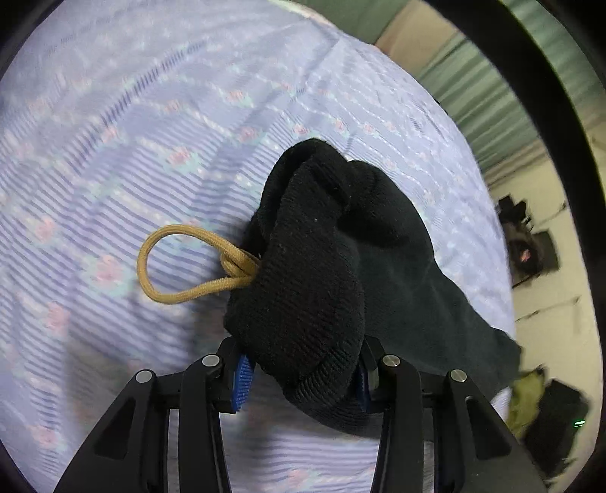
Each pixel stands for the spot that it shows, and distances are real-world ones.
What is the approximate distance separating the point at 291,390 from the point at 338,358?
24 millimetres

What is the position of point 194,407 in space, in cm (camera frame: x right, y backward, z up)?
(-3.0, -5.1, -4.2)

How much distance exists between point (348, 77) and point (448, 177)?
275 millimetres

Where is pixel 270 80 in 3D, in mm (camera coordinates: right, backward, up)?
(-35, -216, 207)

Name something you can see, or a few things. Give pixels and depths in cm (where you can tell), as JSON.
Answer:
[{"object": "black knit pants", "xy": [315, 287], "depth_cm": 8.2}, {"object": "floor", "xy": [550, 299]}, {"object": "lilac flowered bedsheet", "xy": [152, 114], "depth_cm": 14.0}]

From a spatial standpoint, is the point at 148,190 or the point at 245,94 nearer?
the point at 148,190

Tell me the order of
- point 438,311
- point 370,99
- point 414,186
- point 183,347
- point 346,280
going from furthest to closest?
point 370,99
point 414,186
point 438,311
point 183,347
point 346,280

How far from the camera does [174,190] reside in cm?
13.6

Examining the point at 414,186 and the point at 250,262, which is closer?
the point at 250,262

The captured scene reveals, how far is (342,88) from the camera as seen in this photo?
0.29m

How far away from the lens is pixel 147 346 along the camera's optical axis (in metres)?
0.10

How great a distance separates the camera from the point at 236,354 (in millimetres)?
81

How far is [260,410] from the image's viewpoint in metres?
0.12

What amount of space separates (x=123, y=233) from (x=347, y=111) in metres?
0.29

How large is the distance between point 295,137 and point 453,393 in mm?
221

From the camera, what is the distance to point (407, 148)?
1.045 ft

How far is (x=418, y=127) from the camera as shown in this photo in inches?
15.82

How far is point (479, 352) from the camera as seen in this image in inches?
8.65
